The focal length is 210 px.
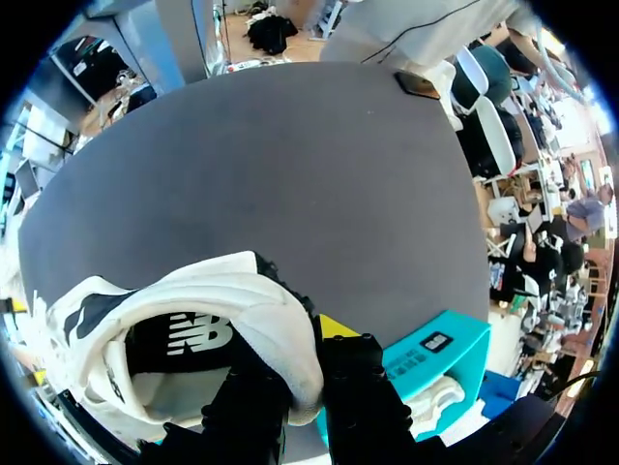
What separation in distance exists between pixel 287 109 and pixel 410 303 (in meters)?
0.451

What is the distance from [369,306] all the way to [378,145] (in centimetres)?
31.1

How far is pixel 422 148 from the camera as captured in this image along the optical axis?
1.273ft

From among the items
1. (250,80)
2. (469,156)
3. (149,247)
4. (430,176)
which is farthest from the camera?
(469,156)

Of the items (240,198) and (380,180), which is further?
(380,180)

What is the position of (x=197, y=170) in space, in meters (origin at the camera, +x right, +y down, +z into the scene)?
(-0.185, -0.114, 0.297)

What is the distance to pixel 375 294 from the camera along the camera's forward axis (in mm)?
351

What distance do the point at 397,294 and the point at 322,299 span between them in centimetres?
15.4

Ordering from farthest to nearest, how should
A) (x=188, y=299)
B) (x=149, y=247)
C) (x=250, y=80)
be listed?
(x=250, y=80), (x=149, y=247), (x=188, y=299)

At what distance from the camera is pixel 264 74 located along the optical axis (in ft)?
1.054

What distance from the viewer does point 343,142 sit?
34.8cm

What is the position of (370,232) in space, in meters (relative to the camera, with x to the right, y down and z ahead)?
(0.112, -0.010, 0.352)

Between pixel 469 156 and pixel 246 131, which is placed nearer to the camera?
pixel 246 131

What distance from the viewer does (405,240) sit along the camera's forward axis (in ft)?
1.206

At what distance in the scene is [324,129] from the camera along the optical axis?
34.2cm

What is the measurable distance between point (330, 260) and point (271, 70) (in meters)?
0.410

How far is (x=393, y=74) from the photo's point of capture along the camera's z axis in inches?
15.18

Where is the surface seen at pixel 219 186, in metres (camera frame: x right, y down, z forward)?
(-0.144, -0.083, 0.304)

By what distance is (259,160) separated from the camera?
0.318 metres

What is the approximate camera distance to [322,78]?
0.346 metres

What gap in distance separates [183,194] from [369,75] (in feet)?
1.624

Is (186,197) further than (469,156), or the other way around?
(469,156)

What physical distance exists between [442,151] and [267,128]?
0.421m
